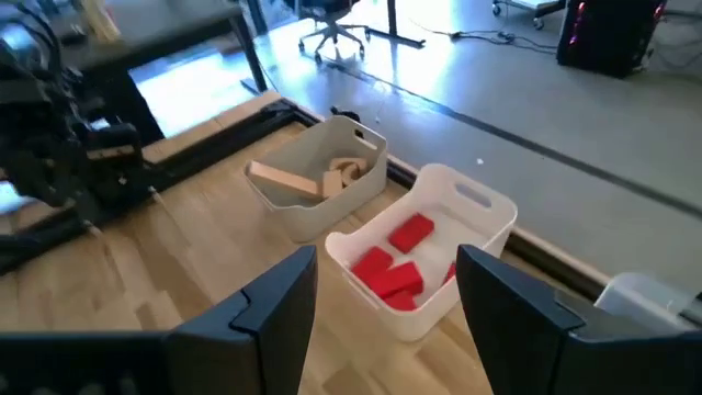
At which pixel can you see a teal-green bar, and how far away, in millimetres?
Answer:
No teal-green bar visible.
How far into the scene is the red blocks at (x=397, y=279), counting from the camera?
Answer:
422 mm.
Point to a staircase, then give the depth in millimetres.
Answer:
Can't see any staircase.
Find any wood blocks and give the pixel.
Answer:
(x=297, y=178)
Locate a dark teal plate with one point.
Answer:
Not in frame.
